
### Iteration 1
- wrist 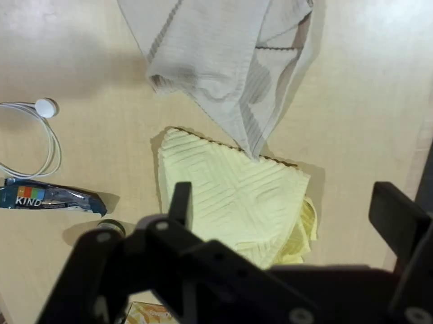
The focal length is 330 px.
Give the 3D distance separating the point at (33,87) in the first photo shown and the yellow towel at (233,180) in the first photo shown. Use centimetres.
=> 30.6 cm
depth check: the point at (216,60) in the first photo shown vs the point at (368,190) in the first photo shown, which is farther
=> the point at (368,190) in the first photo shown

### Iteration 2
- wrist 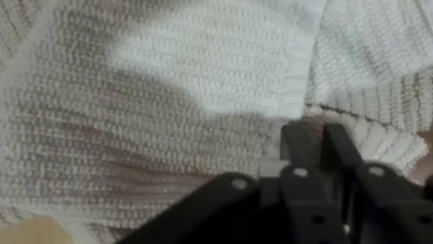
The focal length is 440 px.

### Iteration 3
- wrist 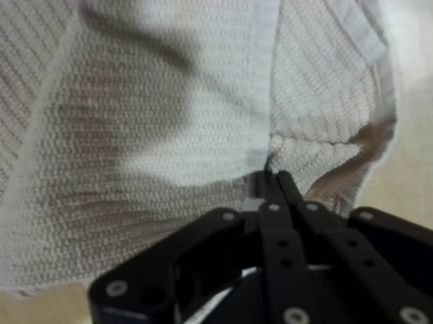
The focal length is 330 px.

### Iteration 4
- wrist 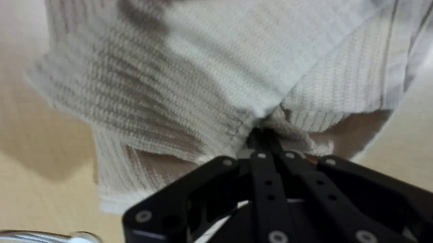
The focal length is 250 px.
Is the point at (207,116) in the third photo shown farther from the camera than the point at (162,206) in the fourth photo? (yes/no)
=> yes
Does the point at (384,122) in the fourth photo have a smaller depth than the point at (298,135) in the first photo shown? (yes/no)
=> yes
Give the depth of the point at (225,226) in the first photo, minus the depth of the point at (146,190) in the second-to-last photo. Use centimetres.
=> 29.4 cm
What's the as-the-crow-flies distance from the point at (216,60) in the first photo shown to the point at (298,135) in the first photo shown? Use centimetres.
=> 15.5 cm
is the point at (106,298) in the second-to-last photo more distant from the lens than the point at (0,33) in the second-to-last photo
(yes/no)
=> no
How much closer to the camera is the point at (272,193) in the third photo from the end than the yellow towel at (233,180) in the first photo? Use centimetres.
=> 33.1 cm
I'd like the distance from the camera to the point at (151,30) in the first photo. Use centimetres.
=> 41.2 cm
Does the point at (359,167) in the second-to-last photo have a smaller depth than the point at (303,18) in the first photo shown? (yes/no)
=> yes
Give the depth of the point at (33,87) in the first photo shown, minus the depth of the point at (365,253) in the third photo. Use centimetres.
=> 36.8 cm
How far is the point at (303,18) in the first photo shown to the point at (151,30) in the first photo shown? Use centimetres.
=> 18.4 cm
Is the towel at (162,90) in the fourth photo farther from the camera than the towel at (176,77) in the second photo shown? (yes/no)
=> no
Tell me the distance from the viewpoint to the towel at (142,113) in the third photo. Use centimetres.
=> 15.6 cm
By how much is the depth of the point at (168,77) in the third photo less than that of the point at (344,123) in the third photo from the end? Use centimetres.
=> 3.6 cm
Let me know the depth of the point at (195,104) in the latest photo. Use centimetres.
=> 15.9 cm
